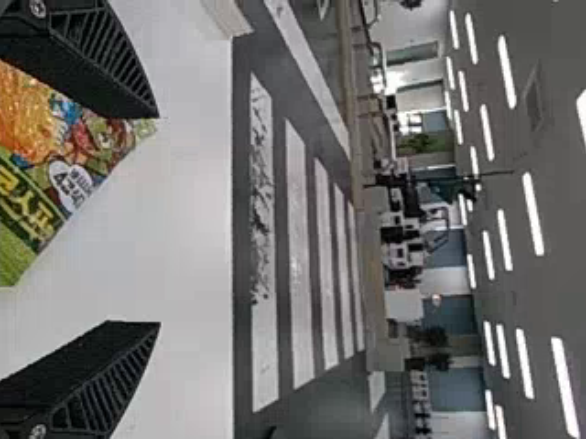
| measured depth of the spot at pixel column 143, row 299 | 0.43 m. |
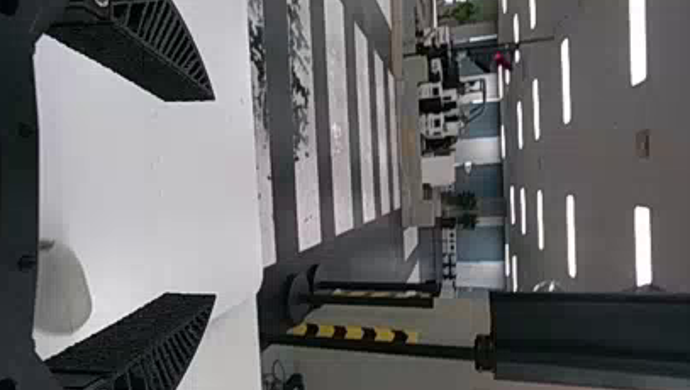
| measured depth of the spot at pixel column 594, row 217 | 4.70 m. |
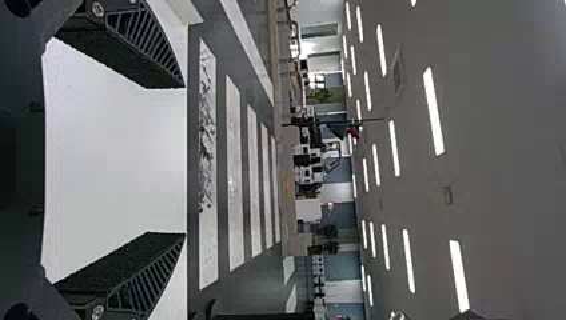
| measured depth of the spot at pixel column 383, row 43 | 6.80 m. |
